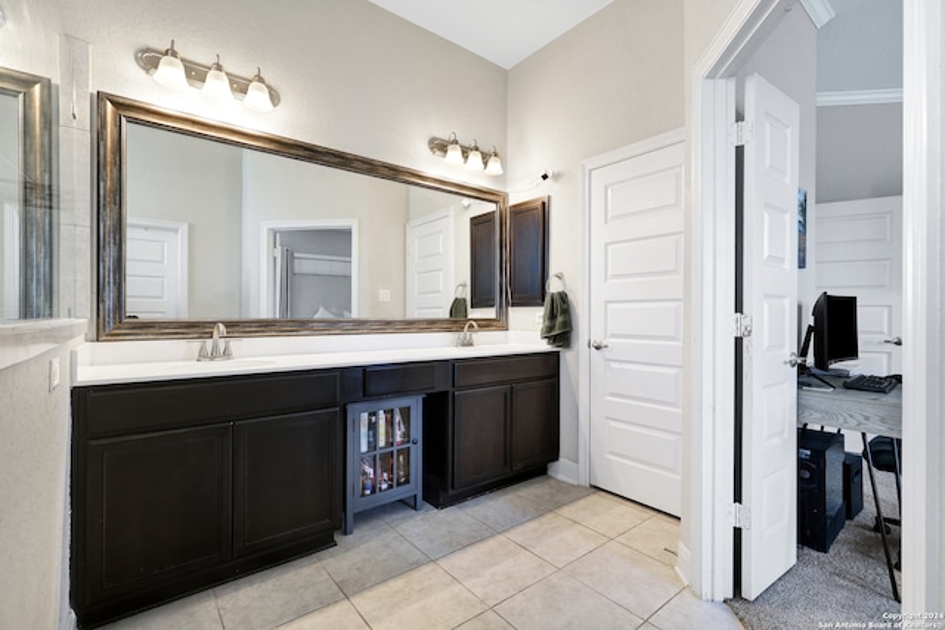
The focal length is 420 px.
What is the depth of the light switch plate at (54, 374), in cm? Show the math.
Edge pixels: (54, 357), (53, 390)
True size ~ 9.3 cm
Size in the image = sqrt((54 - 53)**2 + (390 - 357)**2) = 33 px
Distance from the camera = focal length * true size / size in the image = 420 * 9.3 / 33 = 118.4 cm
